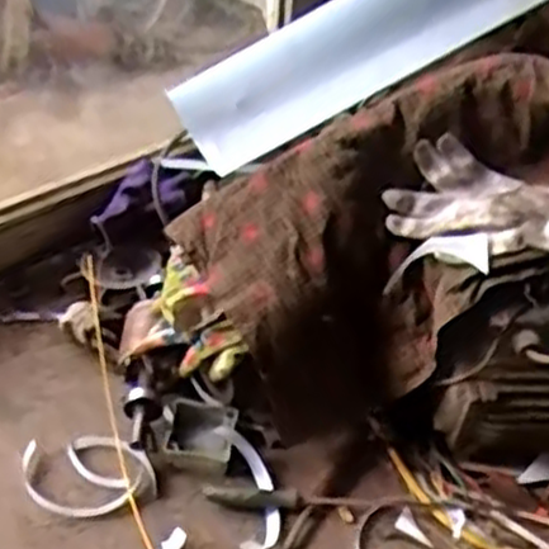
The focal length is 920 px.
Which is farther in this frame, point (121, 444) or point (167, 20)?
point (167, 20)

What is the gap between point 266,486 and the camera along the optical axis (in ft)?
3.29

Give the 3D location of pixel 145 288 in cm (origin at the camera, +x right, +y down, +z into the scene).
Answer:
(-16.0, 1.7, 114.1)

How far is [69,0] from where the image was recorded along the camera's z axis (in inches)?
68.73

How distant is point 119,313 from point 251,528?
0.996 feet

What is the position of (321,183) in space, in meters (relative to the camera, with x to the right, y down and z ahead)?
(0.049, -0.096, 0.959)

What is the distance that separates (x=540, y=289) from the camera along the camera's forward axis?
36.86 inches

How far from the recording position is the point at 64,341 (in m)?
1.12

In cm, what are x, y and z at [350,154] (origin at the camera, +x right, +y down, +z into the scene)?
(8.0, -12.7, 96.1)

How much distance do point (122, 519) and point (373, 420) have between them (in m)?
0.29

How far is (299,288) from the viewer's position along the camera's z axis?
91.8cm

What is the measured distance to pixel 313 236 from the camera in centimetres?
92.4

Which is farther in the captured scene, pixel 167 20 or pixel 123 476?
pixel 167 20

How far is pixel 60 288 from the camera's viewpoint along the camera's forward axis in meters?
1.18

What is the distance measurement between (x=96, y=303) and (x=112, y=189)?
154 mm

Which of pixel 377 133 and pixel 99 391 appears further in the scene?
pixel 99 391

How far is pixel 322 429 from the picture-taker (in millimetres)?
1049

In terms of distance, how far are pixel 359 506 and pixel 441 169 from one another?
37.6 cm

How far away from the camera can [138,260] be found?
118.2cm

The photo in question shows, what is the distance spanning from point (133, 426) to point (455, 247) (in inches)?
15.87

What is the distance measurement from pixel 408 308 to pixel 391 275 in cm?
4.4

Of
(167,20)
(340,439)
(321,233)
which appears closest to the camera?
(321,233)

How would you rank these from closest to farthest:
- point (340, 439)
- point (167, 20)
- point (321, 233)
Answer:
point (321, 233) < point (340, 439) < point (167, 20)
